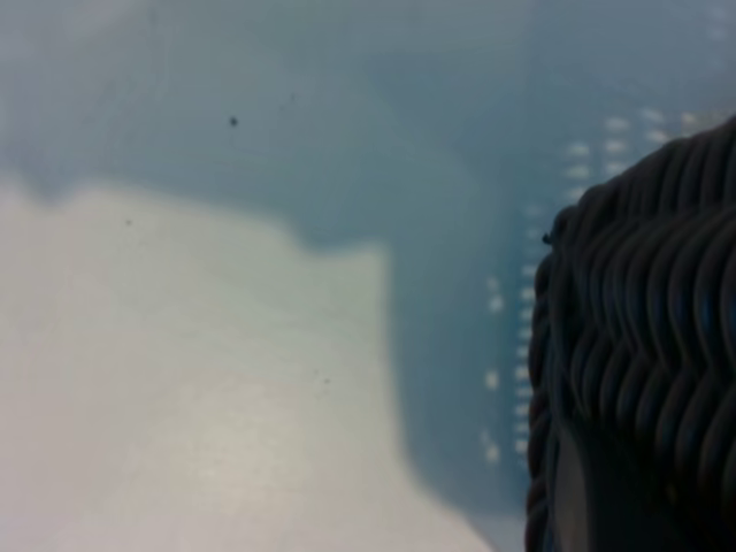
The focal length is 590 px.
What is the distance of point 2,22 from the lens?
155mm
